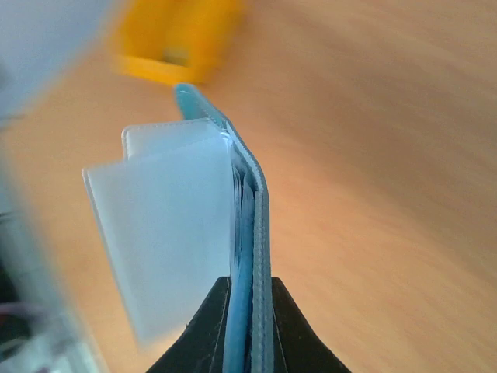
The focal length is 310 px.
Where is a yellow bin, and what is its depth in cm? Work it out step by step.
Location: (172, 42)
Opposite edges: (115, 42), (228, 42)
Size in the image = 228 − 115 = 113 px
True size ≈ 15.6 cm
Distance = focal length × true size ÷ size in the image = 310 × 15.6 ÷ 113 = 42.8 cm
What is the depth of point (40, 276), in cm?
39.9
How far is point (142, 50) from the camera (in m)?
0.450
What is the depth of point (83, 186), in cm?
41.7
